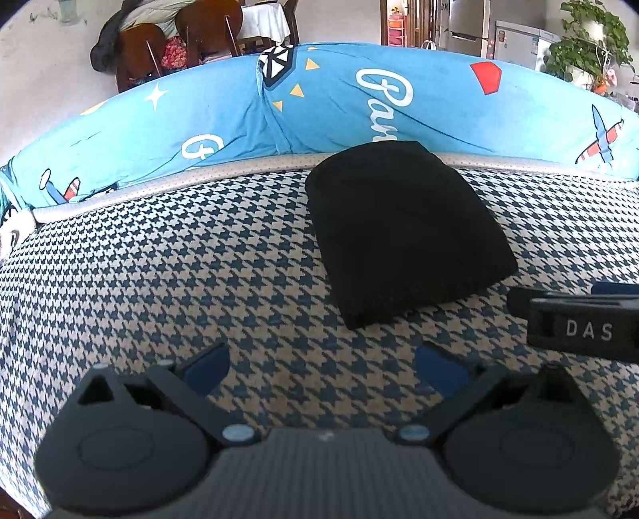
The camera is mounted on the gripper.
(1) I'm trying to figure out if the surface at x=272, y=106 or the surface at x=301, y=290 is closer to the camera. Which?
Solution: That would be the surface at x=301, y=290.
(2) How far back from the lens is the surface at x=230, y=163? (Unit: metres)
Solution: The surface at x=230, y=163 sits about 0.416 m away.
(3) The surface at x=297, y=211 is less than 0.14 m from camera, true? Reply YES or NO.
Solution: NO
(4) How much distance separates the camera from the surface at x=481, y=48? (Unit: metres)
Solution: I'd estimate 1.446 m.
